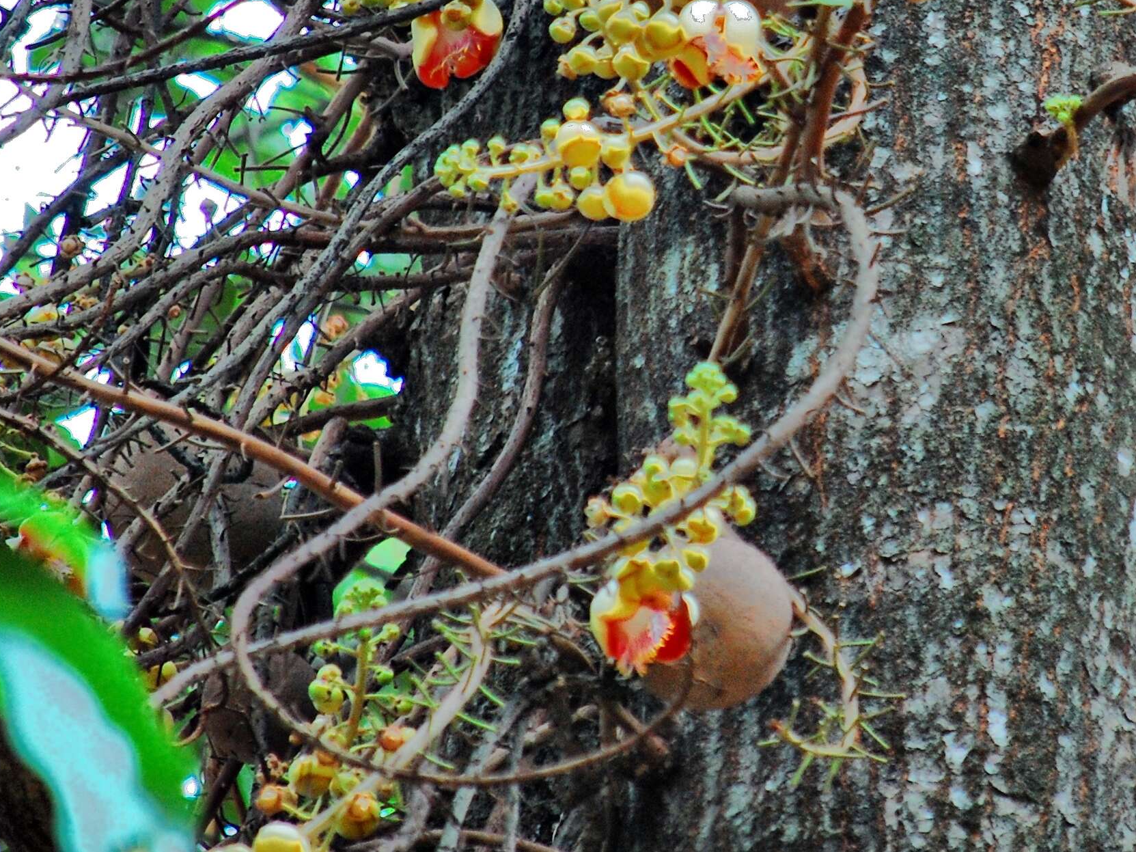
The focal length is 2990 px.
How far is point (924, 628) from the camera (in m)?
2.339
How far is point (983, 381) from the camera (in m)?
2.446
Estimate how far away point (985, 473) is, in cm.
241.2
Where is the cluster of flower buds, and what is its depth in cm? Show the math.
Position in the image: (678, 555)
Edge pixels: (621, 673), (714, 367)
Span in the image = sqrt((714 - 621)^2 + (673 - 367)^2) = 320 px
Actual span: about 21.2 cm
Distance from the camera = focal length * actual span / span in the image = 2990 * 21.2 / 320 = 198.1 cm
